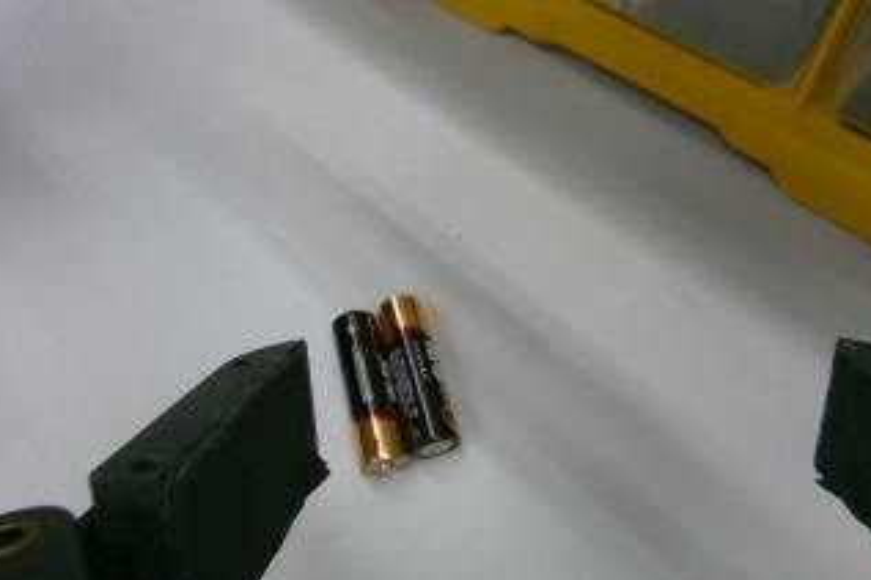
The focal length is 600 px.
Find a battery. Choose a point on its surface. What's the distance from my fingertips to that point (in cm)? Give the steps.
Where the fingertips would meet: pixel (562, 364), depth ≈ 11.2 cm
Battery: pixel (424, 405), depth ≈ 16.8 cm
Forward = object depth - fingertip depth = 16.8 - 11.2 = 5.6 cm
Right of the fingertips ≈ -3.4 cm
Down from the fingertips ≈ 1.5 cm
Distance = sqrt(forward^2 + right^2 + down^2) = sqrt(5.6^2 + (-3.4)^2 + 1.5^2) = 6.7 cm
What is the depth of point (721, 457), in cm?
16.7
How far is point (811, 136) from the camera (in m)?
0.191
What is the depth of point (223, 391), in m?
0.077
